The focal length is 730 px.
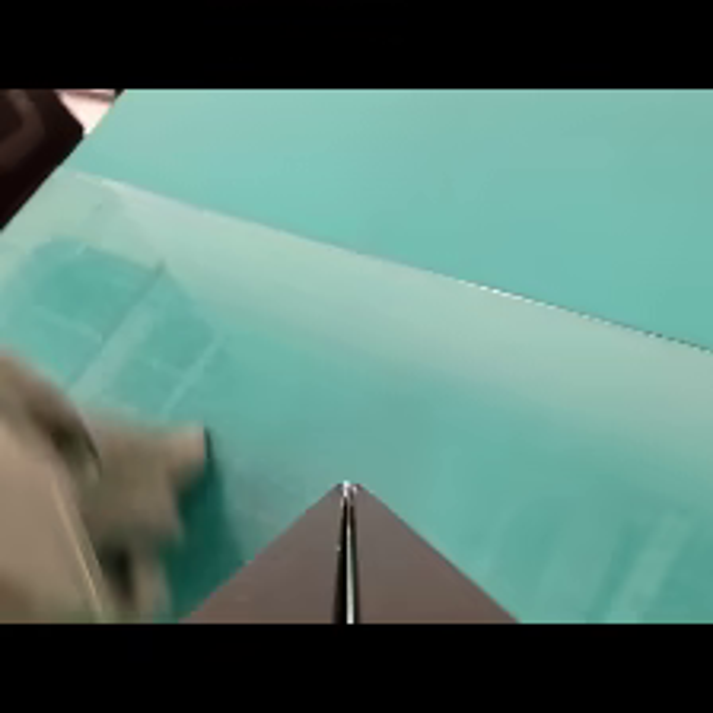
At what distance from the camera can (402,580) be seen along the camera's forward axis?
0.394 feet

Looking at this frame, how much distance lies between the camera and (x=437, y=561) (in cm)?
12.5

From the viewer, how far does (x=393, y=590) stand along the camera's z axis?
121 millimetres

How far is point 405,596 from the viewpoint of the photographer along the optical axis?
0.116m

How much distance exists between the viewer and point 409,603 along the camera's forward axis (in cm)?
11.3
